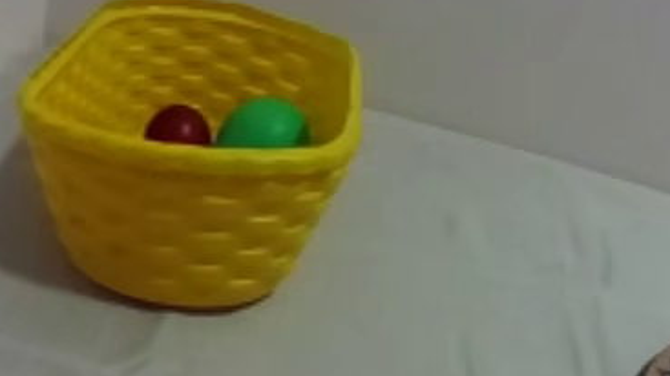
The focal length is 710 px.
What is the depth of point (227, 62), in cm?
48.8
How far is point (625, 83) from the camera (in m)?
0.613
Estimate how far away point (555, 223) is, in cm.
56.2
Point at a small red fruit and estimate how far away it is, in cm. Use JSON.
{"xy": [179, 125], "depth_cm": 40.7}
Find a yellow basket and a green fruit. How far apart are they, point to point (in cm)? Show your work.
Yellow basket: pixel (183, 218), depth: about 32.6 cm
Green fruit: pixel (263, 125), depth: about 42.3 cm
Offset in the image plane: about 7.1 cm
Depth offset = 42.3 - 32.6 = 9.7 cm
Distance = sqrt(offset in the image plane^2 + depth offset^2) = sqrt(7.1^2 + 9.7^2) = 12.0 cm
